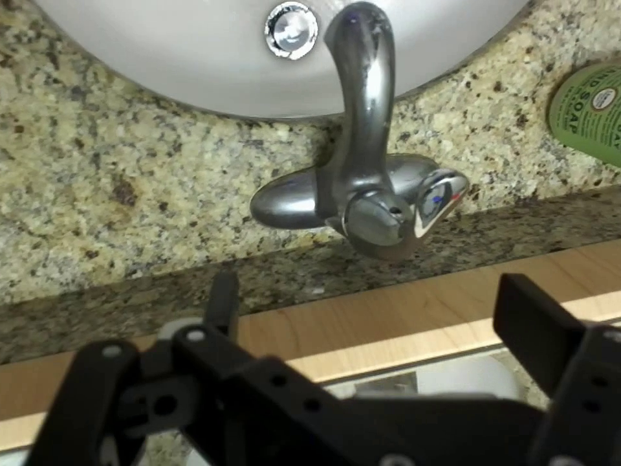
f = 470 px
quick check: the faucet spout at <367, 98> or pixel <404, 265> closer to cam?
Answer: the faucet spout at <367, 98>
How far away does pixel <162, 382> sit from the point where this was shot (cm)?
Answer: 11 centimeters
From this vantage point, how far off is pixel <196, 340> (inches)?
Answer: 4 inches
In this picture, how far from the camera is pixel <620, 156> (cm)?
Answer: 35 centimeters
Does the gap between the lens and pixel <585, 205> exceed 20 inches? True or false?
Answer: false
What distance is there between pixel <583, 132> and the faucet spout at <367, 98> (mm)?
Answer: 187 millimeters
